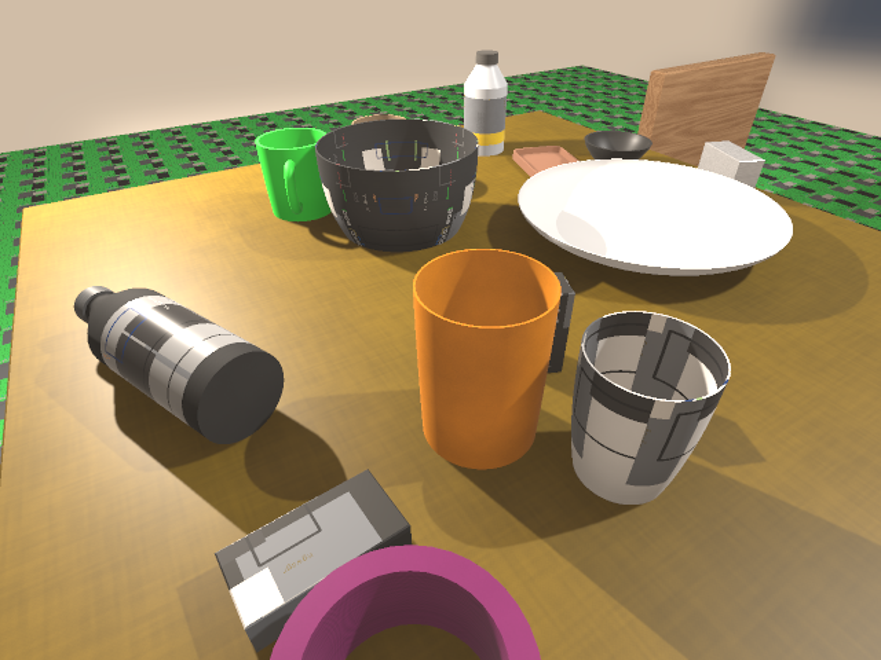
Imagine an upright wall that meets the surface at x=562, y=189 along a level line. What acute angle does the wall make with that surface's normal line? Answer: around 29 deg
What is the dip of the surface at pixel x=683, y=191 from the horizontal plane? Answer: around 27 deg
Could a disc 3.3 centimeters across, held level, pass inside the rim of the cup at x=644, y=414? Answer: yes
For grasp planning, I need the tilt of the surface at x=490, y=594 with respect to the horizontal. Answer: around 0 deg
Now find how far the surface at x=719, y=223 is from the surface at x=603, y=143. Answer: around 23.0 centimeters
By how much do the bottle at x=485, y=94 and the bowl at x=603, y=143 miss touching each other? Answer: around 11.5 centimeters
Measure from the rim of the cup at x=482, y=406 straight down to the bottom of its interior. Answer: around 10.3 centimeters
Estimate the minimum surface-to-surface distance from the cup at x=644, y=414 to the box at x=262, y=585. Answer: around 10.1 centimeters
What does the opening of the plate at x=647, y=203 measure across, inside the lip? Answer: around 26.0 centimeters
